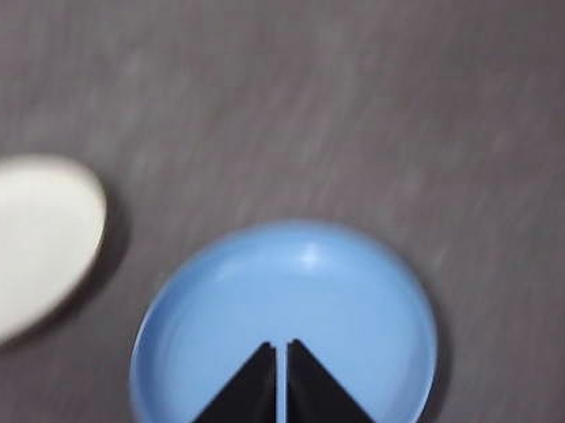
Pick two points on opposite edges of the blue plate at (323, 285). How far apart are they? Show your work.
Actual size: about 19.9 cm
Opposite edges: (138, 339), (434, 328)
Size in pixels = sqrt((434 - 138)^2 + (339 - 328)^2) = 296 px
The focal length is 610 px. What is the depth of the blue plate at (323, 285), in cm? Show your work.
Distance from the camera = focal length * actual size / size in pixels = 610 * 19.9 / 296 = 41.0 cm
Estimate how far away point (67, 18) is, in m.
0.792
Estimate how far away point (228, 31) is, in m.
0.704
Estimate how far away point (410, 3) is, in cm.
67.8
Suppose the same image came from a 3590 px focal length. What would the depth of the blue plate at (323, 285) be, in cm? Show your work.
Distance from the camera = focal length * actual size / size in pixels = 3590 * 19.9 / 296 = 241.4 cm
